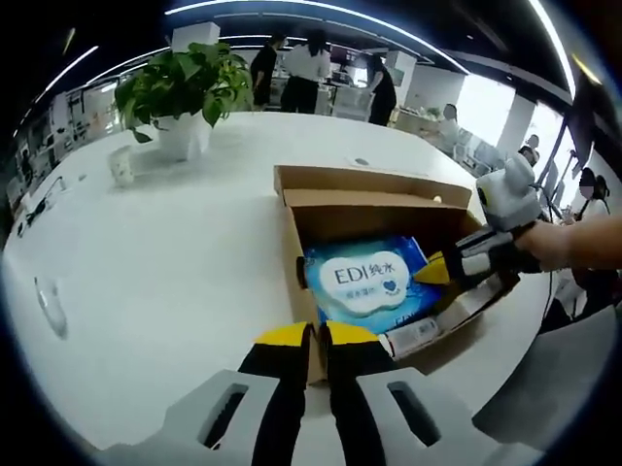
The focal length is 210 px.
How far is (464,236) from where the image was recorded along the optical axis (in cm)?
28.2

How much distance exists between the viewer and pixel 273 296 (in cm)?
21.9

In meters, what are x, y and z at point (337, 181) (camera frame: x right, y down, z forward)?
(0.036, -0.090, 0.360)

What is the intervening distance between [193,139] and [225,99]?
0.411 ft

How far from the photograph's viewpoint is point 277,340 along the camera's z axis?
86 mm

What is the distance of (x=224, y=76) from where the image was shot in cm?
34.2

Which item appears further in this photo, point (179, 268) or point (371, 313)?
point (179, 268)

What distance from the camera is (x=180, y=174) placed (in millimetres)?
371

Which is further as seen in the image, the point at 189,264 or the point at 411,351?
the point at 189,264

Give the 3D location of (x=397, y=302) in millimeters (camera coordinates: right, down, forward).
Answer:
(86, 78, 202)

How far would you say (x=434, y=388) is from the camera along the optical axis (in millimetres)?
45

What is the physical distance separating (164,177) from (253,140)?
0.958ft

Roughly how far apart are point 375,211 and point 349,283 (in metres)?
0.087

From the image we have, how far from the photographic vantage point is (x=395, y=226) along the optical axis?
0.831 feet

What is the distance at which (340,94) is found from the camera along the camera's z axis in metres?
2.542

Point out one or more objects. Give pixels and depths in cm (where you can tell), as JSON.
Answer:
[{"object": "open cardboard shoe box", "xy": [295, 243], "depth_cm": 16.4}, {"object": "white bottle", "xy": [413, 334], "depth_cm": 17.0}, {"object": "small white cup", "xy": [122, 165]}, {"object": "potted plant", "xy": [185, 91], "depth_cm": 27.3}, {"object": "table", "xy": [165, 263], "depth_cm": 21.5}]

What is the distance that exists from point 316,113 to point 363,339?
315.6cm

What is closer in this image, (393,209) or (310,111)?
(393,209)
